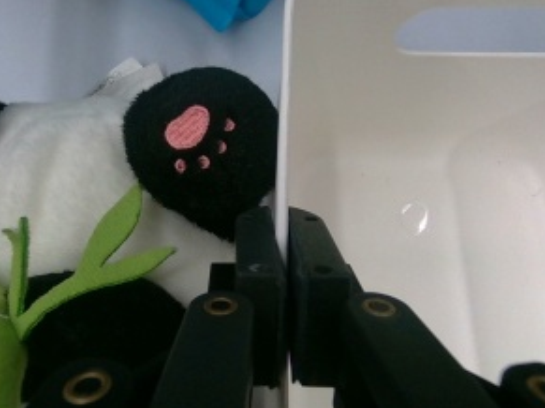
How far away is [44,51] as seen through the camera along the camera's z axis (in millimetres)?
256

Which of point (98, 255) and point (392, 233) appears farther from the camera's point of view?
point (392, 233)

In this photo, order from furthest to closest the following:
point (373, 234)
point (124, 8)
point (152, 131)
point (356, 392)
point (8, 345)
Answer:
point (124, 8)
point (373, 234)
point (152, 131)
point (8, 345)
point (356, 392)

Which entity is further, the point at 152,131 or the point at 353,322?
the point at 152,131

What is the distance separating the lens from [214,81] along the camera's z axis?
12.3 cm

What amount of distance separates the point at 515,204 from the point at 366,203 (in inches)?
3.47

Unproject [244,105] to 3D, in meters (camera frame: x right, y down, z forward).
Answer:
(-0.009, -0.029, 0.121)

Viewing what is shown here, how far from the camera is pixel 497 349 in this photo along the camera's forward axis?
23.2 cm

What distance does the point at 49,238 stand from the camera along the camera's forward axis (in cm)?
12.2

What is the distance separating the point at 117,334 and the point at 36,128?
81 mm

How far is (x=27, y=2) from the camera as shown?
0.26m

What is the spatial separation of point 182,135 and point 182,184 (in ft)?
0.05

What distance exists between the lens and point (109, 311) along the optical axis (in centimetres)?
12.0

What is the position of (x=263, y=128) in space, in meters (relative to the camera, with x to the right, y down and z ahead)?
(-0.003, -0.023, 0.123)

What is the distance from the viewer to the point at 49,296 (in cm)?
11.0

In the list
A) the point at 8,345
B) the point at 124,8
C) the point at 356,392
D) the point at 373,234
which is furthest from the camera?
the point at 124,8

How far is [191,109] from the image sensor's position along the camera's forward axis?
0.394 feet

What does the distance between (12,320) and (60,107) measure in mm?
86

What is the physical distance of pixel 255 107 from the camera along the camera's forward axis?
122mm

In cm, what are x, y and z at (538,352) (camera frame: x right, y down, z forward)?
(14.4, 8.1, 23.3)

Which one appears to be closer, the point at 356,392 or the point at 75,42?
the point at 356,392

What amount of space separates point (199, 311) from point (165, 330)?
72 millimetres

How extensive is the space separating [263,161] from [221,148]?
0.044 ft
